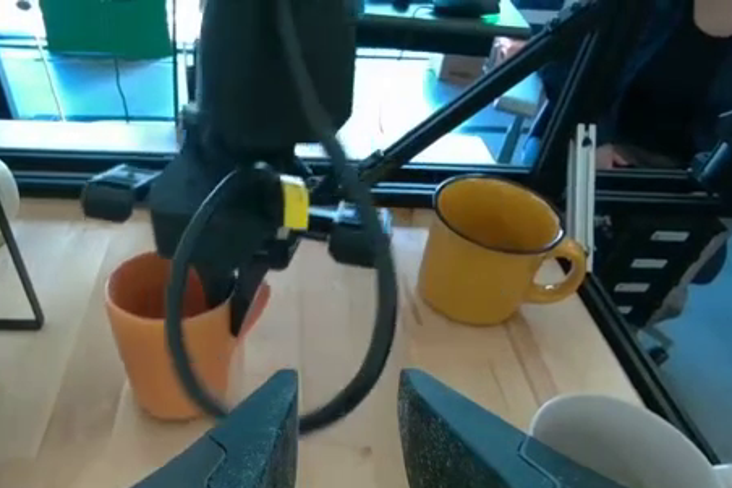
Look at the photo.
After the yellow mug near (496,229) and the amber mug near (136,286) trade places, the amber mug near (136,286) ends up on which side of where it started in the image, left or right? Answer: right
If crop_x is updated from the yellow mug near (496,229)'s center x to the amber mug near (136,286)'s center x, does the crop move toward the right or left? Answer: left
